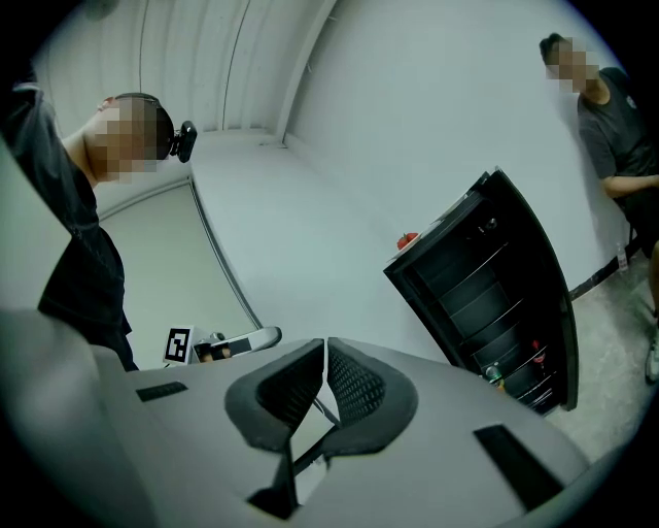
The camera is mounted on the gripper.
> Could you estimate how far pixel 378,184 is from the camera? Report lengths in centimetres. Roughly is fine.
104 cm
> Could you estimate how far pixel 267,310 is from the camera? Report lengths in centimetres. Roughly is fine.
62 cm
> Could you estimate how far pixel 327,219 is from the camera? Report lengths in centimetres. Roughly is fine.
109 cm
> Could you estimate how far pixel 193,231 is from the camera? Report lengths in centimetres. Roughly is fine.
85 cm
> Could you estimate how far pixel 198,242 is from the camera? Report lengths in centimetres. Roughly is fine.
83 cm
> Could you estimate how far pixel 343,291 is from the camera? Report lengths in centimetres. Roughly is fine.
83 cm
